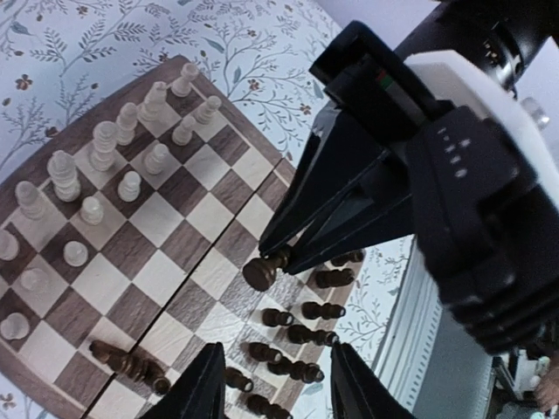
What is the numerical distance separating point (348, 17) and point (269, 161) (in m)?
0.413

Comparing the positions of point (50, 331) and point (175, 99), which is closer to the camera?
point (50, 331)

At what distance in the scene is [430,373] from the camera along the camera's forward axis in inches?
15.00

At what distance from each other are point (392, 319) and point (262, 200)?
250 millimetres

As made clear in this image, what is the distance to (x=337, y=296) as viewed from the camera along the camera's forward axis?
0.279 metres

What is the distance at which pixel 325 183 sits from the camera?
4.52 inches

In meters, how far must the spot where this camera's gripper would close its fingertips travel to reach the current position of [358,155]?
0.077

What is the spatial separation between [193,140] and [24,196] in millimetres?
140

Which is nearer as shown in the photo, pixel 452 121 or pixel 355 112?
pixel 452 121

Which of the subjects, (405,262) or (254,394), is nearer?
(254,394)

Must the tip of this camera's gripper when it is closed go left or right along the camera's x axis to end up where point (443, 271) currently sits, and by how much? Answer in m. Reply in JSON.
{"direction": "right", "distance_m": 0.023}

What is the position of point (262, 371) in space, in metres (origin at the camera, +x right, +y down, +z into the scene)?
(-0.012, 0.134, 0.215)

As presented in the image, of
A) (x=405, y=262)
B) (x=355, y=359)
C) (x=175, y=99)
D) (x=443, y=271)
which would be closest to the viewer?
(x=443, y=271)

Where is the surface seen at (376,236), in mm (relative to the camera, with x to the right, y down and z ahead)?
(42, 13, 121)

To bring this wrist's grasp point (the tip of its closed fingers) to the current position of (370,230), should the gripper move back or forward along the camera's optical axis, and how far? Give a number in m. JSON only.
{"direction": "forward", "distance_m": 0.027}

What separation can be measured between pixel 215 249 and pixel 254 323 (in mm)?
67

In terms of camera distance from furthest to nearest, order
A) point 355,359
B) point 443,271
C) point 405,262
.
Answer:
point 405,262, point 355,359, point 443,271

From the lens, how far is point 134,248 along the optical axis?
0.613ft

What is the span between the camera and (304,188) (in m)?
0.120

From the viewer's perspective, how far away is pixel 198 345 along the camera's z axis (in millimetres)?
193

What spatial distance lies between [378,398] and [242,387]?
14.9 centimetres

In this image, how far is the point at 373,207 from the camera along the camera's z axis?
0.385 feet

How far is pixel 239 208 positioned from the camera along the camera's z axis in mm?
242

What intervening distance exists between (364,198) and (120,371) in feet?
0.562

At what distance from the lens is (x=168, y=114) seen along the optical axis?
0.743 ft

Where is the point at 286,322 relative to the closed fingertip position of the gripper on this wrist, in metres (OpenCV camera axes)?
(0.006, 0.036, 0.118)

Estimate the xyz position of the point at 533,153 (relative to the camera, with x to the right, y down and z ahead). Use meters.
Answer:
(0.038, -0.008, 0.033)
